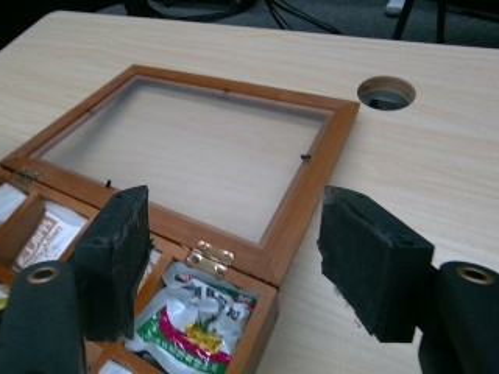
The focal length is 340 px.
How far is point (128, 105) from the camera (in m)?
0.380
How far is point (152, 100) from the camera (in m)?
0.377
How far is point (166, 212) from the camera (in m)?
0.228
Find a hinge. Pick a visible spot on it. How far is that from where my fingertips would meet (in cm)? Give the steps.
Where the fingertips would meet: at (231, 212), depth ~ 11.2 cm
Hinge: at (211, 259), depth ~ 19.7 cm
Ahead = object depth - fingertip depth = 19.7 - 11.2 = 8.5 cm
Right of the fingertips ~ -0.5 cm
Down from the fingertips ~ 3.3 cm
Total distance = sqrt(ahead**2 + right**2 + down**2) = sqrt(8.5**2 + (-0.5)**2 + 3.3**2) = 9.1 cm
